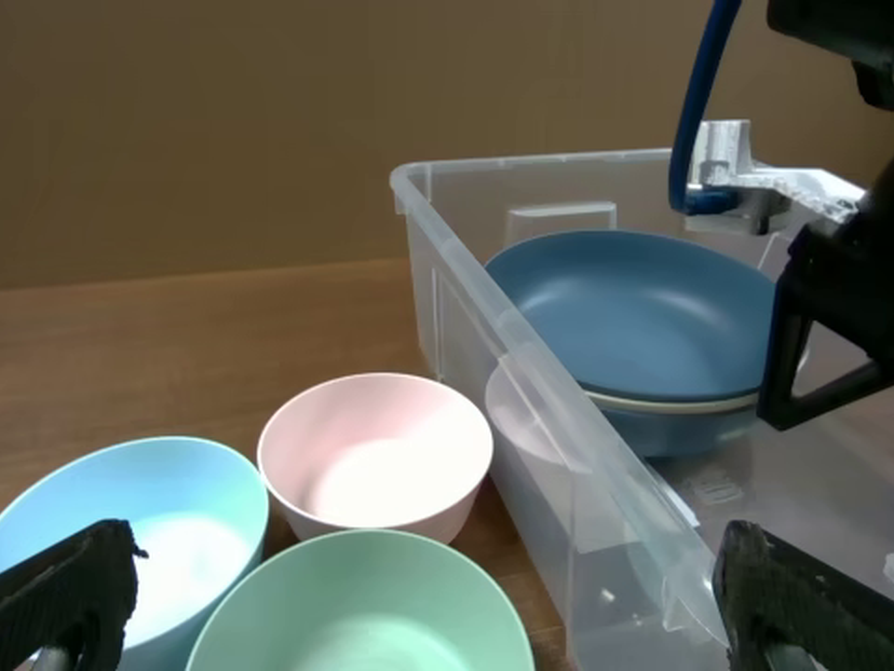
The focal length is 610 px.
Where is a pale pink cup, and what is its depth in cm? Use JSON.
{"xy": [377, 446], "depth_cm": 35.9}
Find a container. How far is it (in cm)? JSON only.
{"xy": [889, 478], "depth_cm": 34.9}
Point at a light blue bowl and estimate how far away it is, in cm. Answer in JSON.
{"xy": [177, 485], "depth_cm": 31.3}
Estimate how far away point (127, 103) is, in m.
0.503
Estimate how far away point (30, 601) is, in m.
0.071
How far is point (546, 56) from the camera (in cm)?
55.5
